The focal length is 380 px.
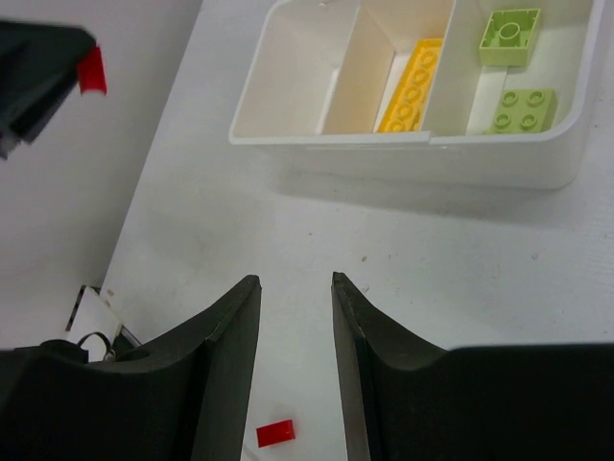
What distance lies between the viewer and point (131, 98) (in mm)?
723

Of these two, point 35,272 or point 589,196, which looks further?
point 35,272

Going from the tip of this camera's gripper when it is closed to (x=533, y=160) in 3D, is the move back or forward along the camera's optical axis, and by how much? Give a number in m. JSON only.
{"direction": "forward", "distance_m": 0.047}

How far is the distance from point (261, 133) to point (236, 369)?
0.289m

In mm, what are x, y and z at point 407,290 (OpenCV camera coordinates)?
(76, 44, 291)

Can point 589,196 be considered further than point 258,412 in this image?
No

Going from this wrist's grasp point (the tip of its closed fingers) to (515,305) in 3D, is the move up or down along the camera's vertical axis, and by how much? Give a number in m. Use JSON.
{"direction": "down", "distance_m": 0.027}

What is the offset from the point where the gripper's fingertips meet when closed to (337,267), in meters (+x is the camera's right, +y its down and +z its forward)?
(0.031, 0.011, 0.192)

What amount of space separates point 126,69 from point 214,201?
0.399 metres

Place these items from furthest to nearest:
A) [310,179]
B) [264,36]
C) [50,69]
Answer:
[310,179] → [264,36] → [50,69]

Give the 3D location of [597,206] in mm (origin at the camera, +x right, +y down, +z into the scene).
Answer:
(172, -16, 224)

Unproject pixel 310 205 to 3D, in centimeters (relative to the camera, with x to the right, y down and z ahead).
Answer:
(0.2, -2.8, 38.3)

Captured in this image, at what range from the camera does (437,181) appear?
289mm

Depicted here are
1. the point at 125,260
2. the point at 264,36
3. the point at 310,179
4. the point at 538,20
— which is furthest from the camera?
the point at 125,260

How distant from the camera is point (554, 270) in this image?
23.0cm

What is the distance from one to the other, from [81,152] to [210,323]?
72.5 centimetres

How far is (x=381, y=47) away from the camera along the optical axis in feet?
1.092

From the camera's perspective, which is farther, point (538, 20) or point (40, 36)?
point (538, 20)

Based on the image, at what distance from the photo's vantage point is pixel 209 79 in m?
0.607

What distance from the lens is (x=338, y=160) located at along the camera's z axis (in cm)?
30.2

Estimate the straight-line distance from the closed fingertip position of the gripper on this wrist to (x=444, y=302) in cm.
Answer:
16.1

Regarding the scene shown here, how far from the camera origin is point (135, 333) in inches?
21.84

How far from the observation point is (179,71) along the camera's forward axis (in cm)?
69.8

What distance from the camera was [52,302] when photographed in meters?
0.701

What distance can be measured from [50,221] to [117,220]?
11.4cm

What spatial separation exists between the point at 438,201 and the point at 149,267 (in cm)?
45.5

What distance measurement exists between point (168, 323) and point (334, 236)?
0.284m
